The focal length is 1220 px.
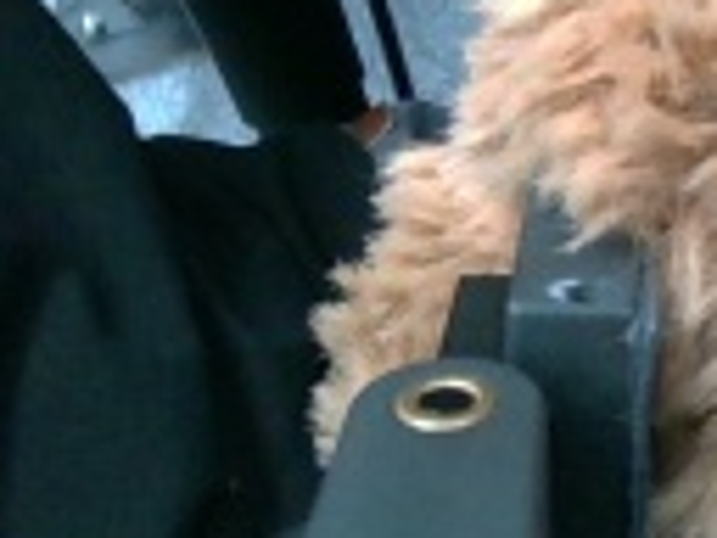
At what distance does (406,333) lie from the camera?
0.10 meters

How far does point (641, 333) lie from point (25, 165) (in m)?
0.27

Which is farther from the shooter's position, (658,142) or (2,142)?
(2,142)

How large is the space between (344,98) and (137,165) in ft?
0.77

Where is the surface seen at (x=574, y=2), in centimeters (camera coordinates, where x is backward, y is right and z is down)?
(-8.8, 1.6, -2.0)

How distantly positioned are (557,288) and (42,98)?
0.29 metres

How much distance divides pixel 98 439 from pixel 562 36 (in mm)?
234

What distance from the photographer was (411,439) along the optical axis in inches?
2.76

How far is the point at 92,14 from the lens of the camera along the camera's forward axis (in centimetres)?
155.8

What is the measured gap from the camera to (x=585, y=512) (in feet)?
0.26

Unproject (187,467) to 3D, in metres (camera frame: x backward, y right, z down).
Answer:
(-0.305, -0.037, 0.045)

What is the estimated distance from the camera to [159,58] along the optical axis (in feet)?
4.78

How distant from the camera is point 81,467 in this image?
0.981 feet

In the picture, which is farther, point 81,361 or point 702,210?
point 81,361

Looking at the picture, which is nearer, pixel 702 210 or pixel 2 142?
pixel 702 210

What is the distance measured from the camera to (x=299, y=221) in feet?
1.36

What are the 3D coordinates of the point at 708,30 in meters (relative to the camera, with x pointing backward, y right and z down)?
(-0.081, 0.024, -0.017)

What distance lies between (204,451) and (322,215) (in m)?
0.13

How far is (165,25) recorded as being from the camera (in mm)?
1481

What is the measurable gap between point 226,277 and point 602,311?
0.29m

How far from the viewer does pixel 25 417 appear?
304 millimetres
